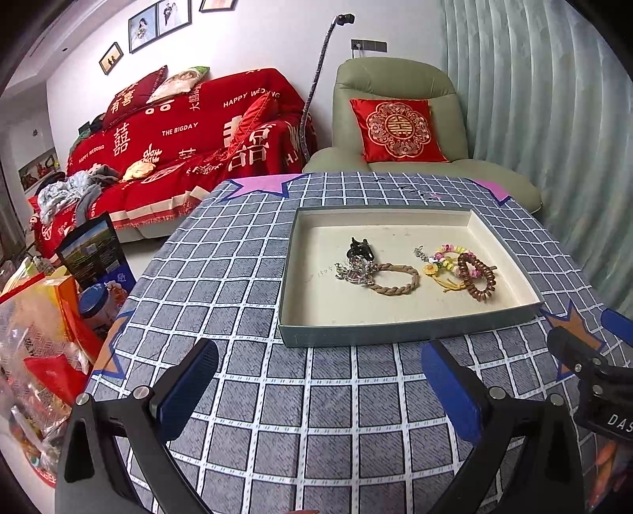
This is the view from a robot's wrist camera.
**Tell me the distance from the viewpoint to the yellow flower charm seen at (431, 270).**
I'd estimate 0.27 m.

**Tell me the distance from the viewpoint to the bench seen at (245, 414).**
I'd estimate 0.17 m.

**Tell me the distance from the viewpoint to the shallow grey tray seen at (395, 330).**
I'd estimate 0.20 m.

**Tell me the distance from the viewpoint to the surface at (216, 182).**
I'd estimate 0.97 m.

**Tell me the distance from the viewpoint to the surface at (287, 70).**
I'd estimate 1.26 m.

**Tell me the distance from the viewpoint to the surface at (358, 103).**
I'd estimate 1.00 m.

